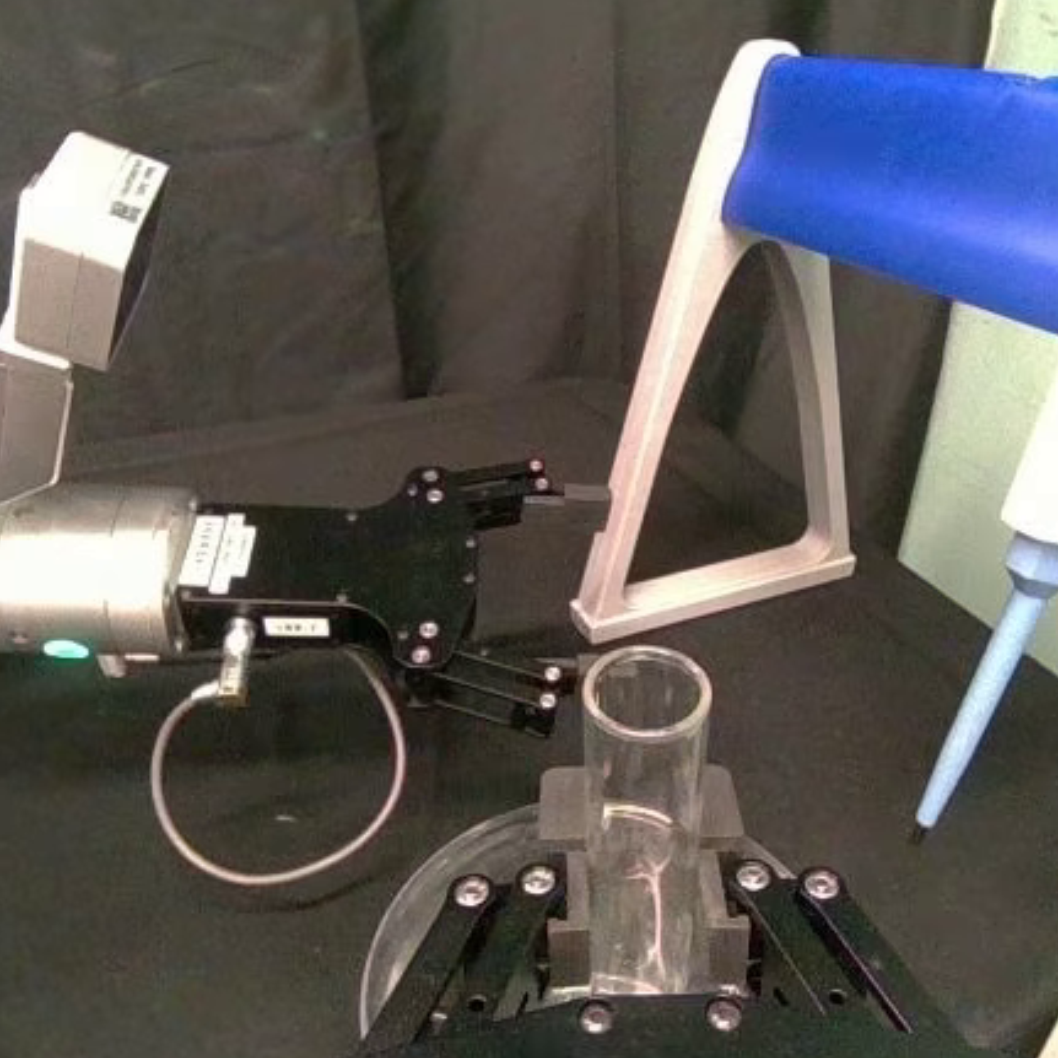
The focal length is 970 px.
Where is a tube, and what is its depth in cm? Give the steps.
Position in the image: (644, 695)
Endpoints: (587, 819), (700, 819)
Span in pixels = 700 - 587 = 113 px
Physical span: about 1.6 cm
Depth = focal length * physical span / span in pixels = 970 * 1.6 / 113 = 13.7 cm
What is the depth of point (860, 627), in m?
0.502
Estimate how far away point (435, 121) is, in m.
0.697
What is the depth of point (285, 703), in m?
0.437
